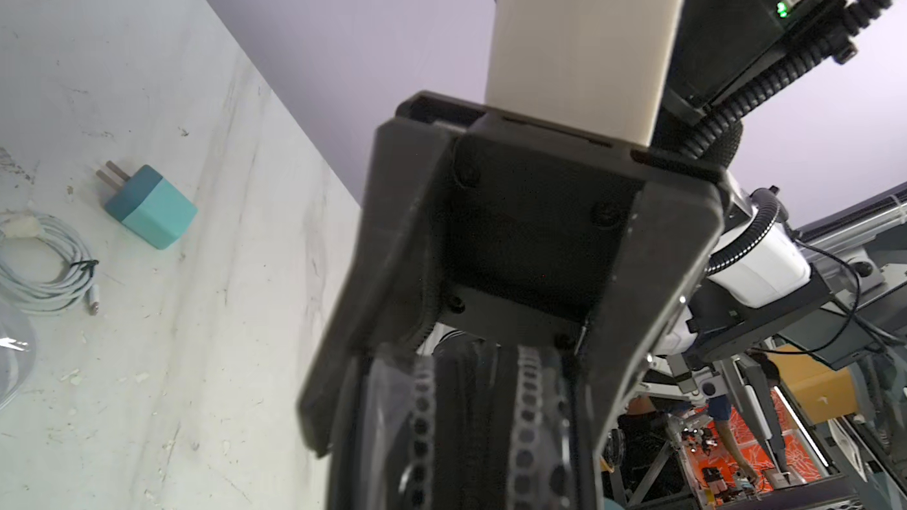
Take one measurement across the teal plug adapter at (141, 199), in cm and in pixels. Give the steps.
True size ~ 4.3 cm
Edge pixels: (123, 223), (161, 176)
Apparent size = sqrt((161 - 123)**2 + (223 - 176)**2) = 60 px
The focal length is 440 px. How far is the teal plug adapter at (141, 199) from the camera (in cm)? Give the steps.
Depth = focal length * true size / apparent size = 440 * 4.3 / 60 = 31.5 cm
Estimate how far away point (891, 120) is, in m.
0.59
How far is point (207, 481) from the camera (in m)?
0.31
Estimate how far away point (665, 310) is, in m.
0.09
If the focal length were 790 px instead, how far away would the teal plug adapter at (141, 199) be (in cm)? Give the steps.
Depth = focal length * true size / apparent size = 790 * 4.3 / 60 = 56.6 cm
